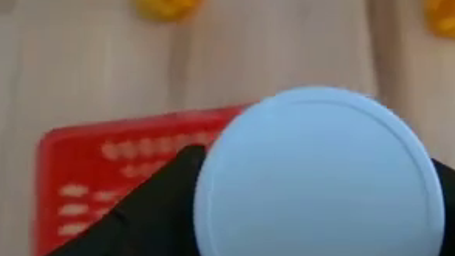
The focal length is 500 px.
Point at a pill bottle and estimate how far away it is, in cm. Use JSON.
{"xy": [319, 213], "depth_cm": 7.1}
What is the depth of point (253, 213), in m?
0.071
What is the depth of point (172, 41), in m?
0.250
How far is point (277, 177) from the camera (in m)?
0.072
